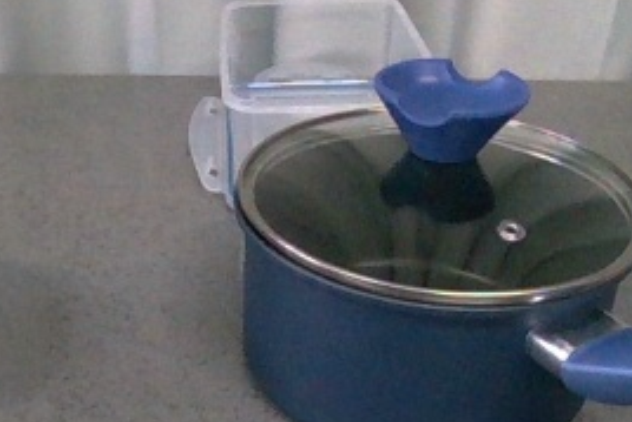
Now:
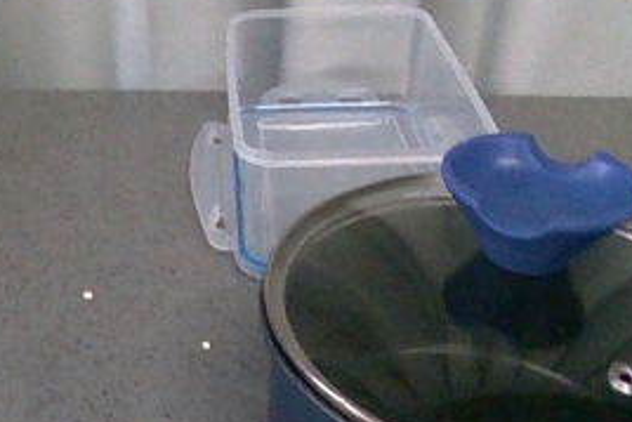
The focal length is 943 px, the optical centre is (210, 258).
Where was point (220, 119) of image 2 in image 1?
[216, 93]
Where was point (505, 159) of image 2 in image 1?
[426, 77]
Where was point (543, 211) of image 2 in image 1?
[451, 109]
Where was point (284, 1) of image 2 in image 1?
out of view
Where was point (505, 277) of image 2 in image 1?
[426, 166]
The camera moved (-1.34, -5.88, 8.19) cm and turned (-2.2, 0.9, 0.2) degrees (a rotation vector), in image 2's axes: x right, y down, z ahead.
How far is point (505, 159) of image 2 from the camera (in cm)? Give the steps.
In image 1: (426, 77)
Lens distortion: small
Corrected for the turn = (426, 77) rotated by (2.2, -0.9, -0.2) degrees = (411, 39)
Disparity in y = 39 - 159 = -120 px
Pixels from centre = 39 - 258 = -219 px
Depth = (focal length × move down - pixels from centre × move ahead) / disparity = (943 × (-5.88) - (-219) × 8.19) / (-120) = (-5544.84 - (-1793.61)) / (-120) = -3751.23 / (-120) = 31.3 cm
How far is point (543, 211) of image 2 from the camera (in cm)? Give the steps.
In image 1: (451, 109)
Lens distortion: small
Corrected for the turn = (451, 109) rotated by (2.2, -0.9, -0.2) degrees = (436, 71)
Disparity in y = 71 - 211 = -140 px
Pixels from centre = 71 - 258 = -187 px
Depth = (focal length × move down - pixels from centre × move ahead) / disparity = (943 × (-5.88) - (-187) × 8.19) / (-140) = (-5544.84 - (-1531.53)) / (-140) = -4013.31 / (-140) = 28.7 cm
